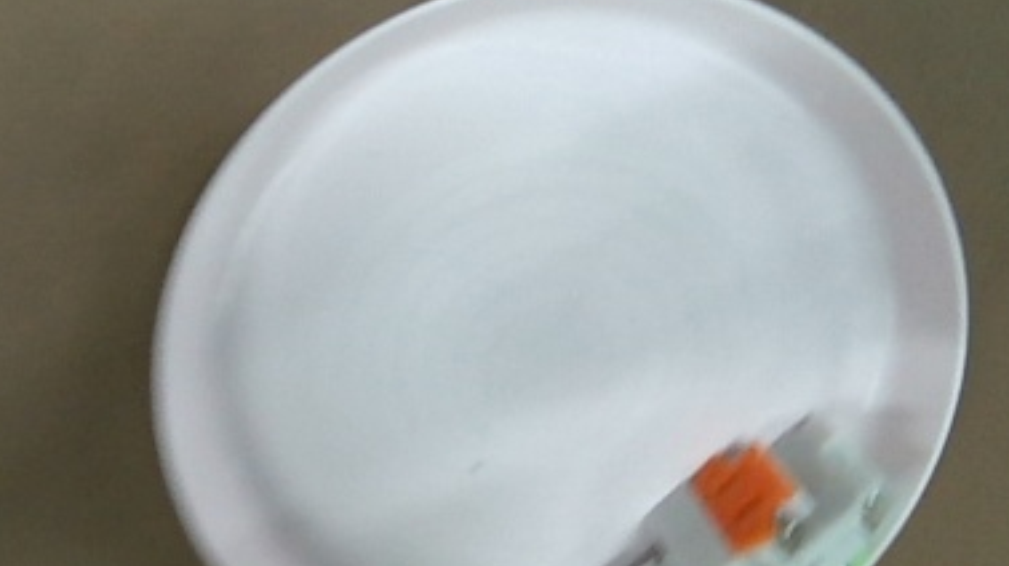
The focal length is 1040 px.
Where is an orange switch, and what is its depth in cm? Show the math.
Location: (748, 497)
Endpoints: (712, 520), (782, 471)
Size in pixels = sqrt((782 - 712)**2 + (520 - 471)**2) = 85 px
Real size ~ 2.0 cm
Depth = focal length * real size / size in pixels = 1040 * 2.0 / 85 = 24.5 cm
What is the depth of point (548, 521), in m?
0.264
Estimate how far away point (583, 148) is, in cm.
23.0
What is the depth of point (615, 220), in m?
0.237
